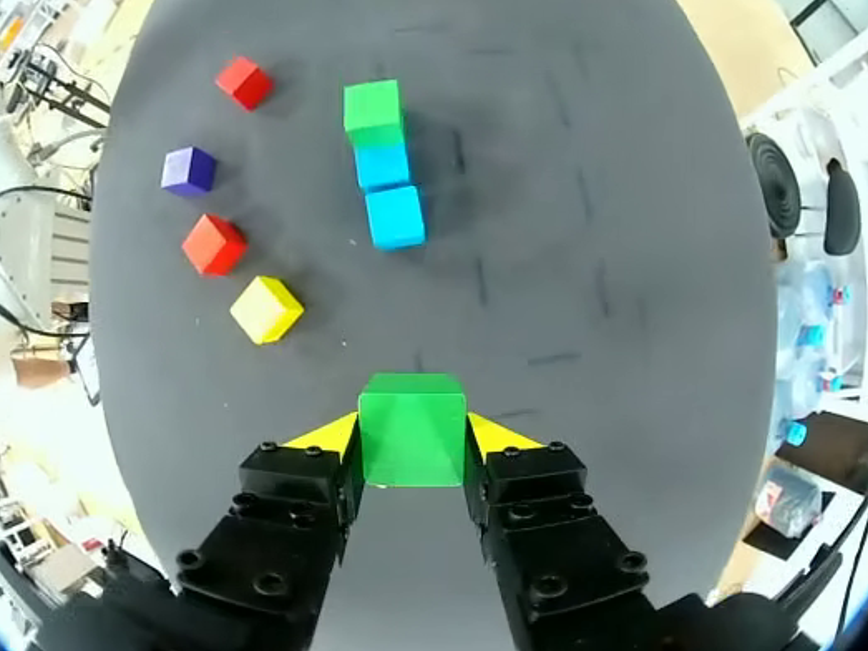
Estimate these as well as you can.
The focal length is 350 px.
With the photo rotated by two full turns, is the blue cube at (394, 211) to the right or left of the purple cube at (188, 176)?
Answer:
right
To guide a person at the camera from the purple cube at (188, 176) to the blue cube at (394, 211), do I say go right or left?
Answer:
right
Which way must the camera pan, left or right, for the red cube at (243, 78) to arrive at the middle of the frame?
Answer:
left
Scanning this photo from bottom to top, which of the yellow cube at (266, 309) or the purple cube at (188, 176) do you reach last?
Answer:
the purple cube
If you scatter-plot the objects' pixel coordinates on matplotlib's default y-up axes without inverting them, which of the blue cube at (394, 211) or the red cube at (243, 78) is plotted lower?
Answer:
the red cube
